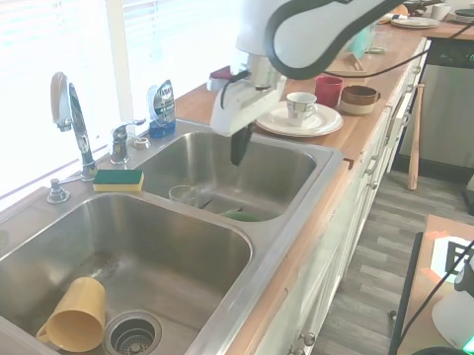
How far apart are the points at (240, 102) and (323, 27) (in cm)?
18.5
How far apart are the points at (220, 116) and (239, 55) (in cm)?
10.2
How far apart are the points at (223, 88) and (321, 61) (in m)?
0.156
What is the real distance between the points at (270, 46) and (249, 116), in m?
0.177
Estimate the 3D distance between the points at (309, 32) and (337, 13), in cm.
3.6
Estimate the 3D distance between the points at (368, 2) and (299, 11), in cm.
7.7
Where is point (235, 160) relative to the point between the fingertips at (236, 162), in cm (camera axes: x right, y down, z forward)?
-0.3, -0.3, -1.3
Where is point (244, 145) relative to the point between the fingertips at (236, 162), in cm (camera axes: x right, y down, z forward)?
1.1, -2.9, -3.3
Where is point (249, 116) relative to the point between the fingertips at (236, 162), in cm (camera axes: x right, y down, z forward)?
1.2, -7.1, -9.1
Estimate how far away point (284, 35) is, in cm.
49.1
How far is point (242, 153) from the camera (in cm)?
75.1
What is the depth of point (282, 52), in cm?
50.3
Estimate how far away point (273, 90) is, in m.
0.728
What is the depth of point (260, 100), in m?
0.692
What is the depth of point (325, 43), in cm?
48.1
